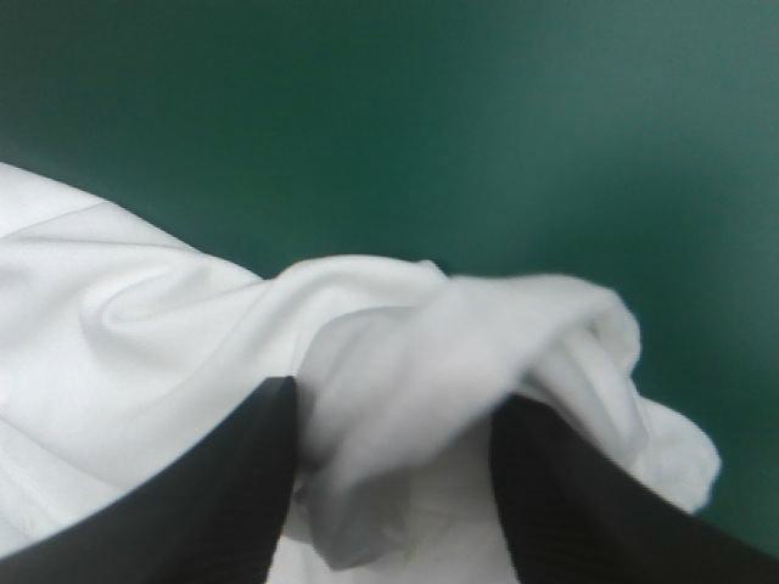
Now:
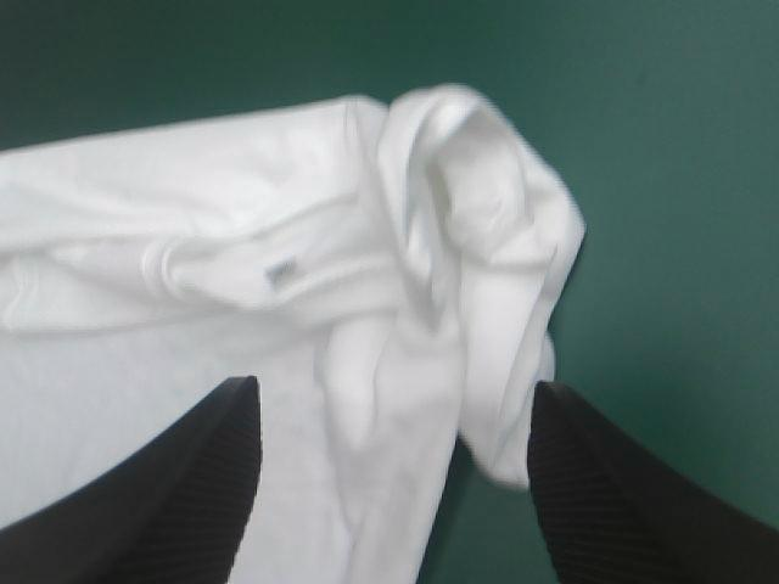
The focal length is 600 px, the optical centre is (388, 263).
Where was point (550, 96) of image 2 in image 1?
out of view
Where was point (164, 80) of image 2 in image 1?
out of view
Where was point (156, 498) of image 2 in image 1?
on the gripper
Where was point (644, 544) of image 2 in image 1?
on the gripper
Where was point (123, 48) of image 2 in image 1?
out of view
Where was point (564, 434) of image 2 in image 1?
on the gripper
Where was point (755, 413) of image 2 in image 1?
out of view
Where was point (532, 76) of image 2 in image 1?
out of view
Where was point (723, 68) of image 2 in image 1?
out of view
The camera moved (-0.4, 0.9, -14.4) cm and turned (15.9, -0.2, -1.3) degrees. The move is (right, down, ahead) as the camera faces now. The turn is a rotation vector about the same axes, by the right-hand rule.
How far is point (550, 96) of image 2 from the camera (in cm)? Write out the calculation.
In image 1: out of view, so can't triangulate
Depth ~ 28.3 cm
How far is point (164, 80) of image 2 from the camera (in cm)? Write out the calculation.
In image 1: out of view, so can't triangulate
Depth ~ 37.9 cm
